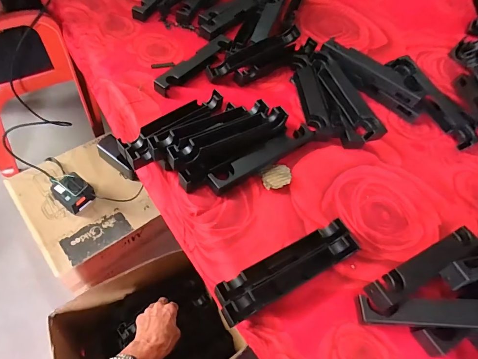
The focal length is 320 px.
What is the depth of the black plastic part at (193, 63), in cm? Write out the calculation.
Endpoints: (155, 90), (231, 40)
Actual size ~ 17.7 cm
Size in the image = sqrt((231 - 155)**2 + (90 - 40)**2) = 91 px
Depth = focal length * actual size / size in the image = 320 * 17.7 / 91 = 62.2 cm
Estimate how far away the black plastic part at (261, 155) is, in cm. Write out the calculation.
Endpoints: (210, 188), (312, 131)
Actual size ~ 18.6 cm
Size in the image = sqrt((312 - 210)**2 + (188 - 131)**2) = 117 px
Depth = focal length * actual size / size in the image = 320 * 18.6 / 117 = 50.9 cm
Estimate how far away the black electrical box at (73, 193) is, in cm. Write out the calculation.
Endpoints: (51, 177), (84, 207)
Actual size ~ 11.0 cm
Size in the image = sqrt((84 - 51)**2 + (207 - 177)**2) = 45 px
Depth = focal length * actual size / size in the image = 320 * 11.0 / 45 = 78.2 cm
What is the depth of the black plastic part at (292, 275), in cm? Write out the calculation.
Endpoints: (220, 310), (350, 232)
Actual size ~ 19.5 cm
Size in the image = sqrt((350 - 220)**2 + (310 - 232)**2) = 152 px
Depth = focal length * actual size / size in the image = 320 * 19.5 / 152 = 41.1 cm
